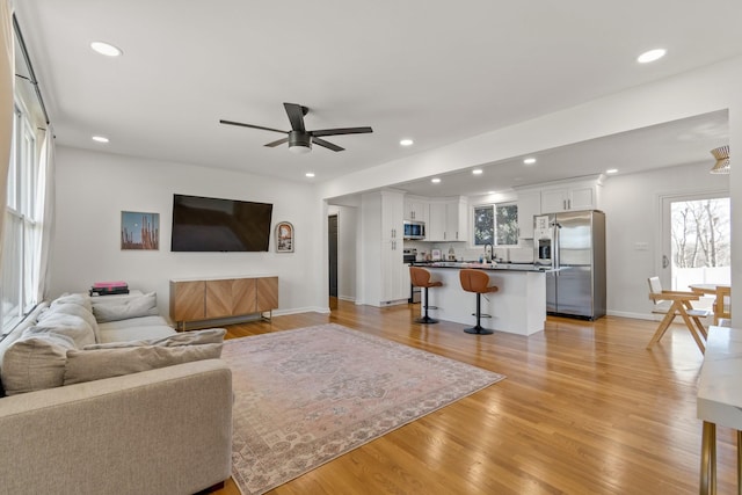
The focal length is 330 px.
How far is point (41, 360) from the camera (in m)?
1.451
